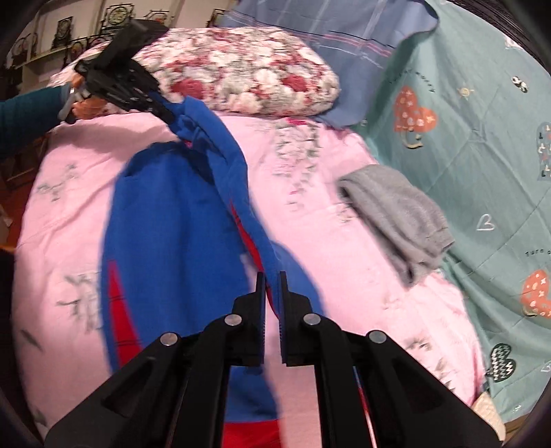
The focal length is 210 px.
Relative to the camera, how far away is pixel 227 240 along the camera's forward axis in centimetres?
23.4

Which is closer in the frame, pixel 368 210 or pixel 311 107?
pixel 368 210

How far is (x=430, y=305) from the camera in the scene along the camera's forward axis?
298 millimetres

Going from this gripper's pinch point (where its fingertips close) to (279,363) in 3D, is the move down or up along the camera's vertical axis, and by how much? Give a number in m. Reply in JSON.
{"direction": "down", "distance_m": 0.114}

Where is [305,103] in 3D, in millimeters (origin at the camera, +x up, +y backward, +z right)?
(326, -500, 87)

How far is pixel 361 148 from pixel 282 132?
0.711 ft

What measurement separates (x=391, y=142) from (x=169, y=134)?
554 mm

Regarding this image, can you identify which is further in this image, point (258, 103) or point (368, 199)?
point (258, 103)

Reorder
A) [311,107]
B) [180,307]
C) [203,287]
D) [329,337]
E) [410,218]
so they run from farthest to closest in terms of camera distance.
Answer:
[311,107] > [410,218] > [203,287] > [180,307] > [329,337]

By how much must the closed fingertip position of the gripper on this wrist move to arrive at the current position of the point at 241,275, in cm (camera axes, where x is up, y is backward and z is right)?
(-1.8, -8.8, -3.4)

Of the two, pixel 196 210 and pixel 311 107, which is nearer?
pixel 196 210

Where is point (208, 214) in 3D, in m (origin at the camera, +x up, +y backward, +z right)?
(0.012, -0.245, -0.077)

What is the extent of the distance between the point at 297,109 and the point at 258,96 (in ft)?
0.402

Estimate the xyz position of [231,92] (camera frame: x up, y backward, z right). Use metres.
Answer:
(0.304, -0.413, -0.095)

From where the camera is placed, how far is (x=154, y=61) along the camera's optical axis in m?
0.312

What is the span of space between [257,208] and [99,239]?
0.227m

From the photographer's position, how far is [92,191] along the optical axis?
0.700ft

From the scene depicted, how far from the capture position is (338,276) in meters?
0.293

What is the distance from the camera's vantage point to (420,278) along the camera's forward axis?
0.288 m

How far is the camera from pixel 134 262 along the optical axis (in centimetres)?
18.2

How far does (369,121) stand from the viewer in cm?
56.2

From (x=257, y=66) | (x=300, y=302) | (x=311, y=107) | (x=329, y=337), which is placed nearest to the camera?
(x=329, y=337)

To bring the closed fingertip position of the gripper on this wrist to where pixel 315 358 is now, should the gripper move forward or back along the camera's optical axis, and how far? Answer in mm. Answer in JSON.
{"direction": "back", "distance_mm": 66}

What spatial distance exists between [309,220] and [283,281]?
0.787 feet

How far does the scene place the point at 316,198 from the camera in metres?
0.374

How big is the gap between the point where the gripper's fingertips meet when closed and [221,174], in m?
0.103

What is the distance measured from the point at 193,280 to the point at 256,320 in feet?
0.455
